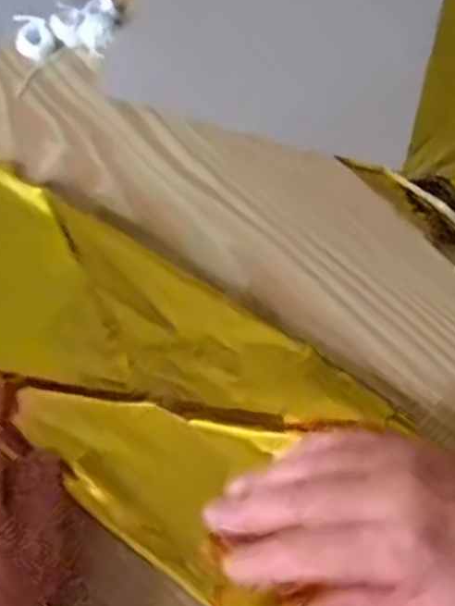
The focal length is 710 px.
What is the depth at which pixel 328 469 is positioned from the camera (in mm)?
290

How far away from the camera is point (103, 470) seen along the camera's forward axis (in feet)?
1.122

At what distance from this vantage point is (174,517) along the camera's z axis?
331 mm

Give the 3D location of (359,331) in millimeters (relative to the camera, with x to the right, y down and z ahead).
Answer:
(72, 16, 385)

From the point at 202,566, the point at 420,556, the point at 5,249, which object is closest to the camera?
the point at 420,556

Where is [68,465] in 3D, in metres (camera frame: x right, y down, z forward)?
(-0.078, 0.080, 0.343)

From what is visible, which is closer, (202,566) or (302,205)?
(202,566)

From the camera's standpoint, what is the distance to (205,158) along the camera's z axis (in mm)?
448

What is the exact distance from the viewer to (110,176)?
0.439 m

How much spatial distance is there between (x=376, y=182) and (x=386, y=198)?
0.012 m

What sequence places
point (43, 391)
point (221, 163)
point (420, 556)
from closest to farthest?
point (420, 556), point (43, 391), point (221, 163)

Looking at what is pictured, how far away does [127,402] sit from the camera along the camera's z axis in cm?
35.7

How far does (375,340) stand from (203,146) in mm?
163

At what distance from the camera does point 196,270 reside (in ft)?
1.321

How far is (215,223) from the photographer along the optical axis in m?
0.425

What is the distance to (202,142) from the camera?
1.492 feet

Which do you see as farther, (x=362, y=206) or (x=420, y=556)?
(x=362, y=206)

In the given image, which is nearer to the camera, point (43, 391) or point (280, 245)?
point (43, 391)

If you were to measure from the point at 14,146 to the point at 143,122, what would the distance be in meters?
0.079

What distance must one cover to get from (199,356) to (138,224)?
9.4 centimetres

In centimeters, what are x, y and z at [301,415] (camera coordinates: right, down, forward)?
(3.7, 5.6, 34.8)

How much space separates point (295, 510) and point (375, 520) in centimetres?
3.5

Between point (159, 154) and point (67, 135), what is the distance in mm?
58
